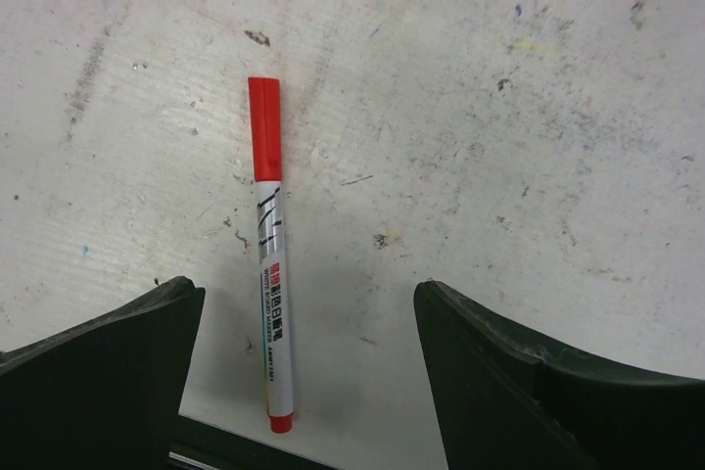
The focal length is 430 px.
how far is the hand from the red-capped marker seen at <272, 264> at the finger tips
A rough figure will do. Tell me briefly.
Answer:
Roughly 28 mm.
